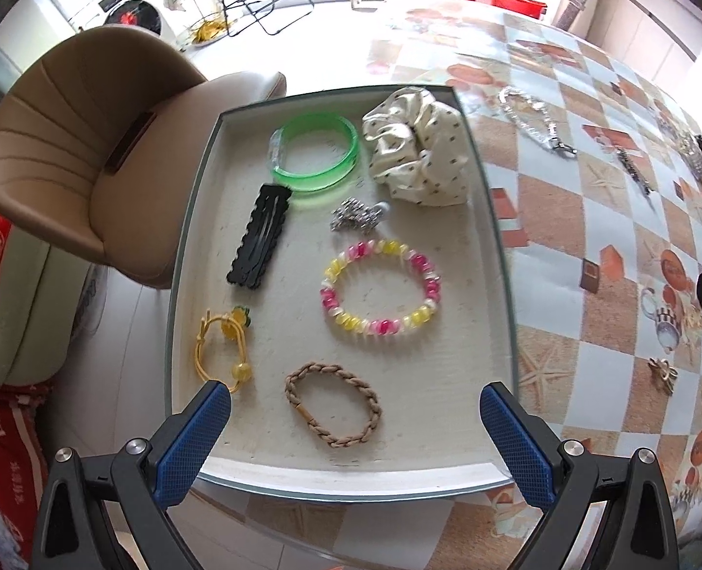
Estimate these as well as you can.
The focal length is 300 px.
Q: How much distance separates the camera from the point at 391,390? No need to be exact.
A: 176 millimetres
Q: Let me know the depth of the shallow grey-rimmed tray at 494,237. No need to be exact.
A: 169 millimetres
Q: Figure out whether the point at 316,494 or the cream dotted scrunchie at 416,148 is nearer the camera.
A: the point at 316,494
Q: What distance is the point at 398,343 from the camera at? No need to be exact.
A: 183 millimetres
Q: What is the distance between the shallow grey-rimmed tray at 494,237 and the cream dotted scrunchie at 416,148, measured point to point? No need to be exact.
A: 82 millimetres
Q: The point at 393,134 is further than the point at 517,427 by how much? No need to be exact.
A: 117 millimetres
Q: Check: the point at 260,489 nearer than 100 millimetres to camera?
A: nope
